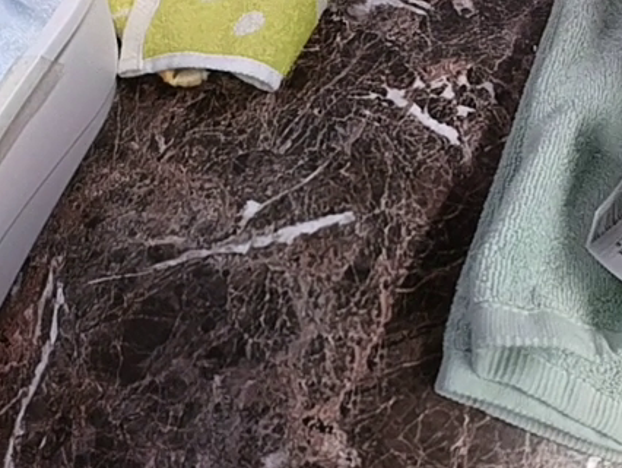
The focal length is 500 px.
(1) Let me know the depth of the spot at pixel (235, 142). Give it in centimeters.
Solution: About 21.3 centimeters
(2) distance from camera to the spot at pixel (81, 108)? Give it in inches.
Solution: About 7.4 inches
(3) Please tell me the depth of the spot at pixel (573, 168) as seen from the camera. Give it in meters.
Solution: About 0.167 meters
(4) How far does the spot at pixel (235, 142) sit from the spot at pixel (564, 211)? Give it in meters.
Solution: About 0.136 meters
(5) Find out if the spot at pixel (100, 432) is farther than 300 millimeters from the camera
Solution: No
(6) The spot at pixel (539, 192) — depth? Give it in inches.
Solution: About 6.4 inches
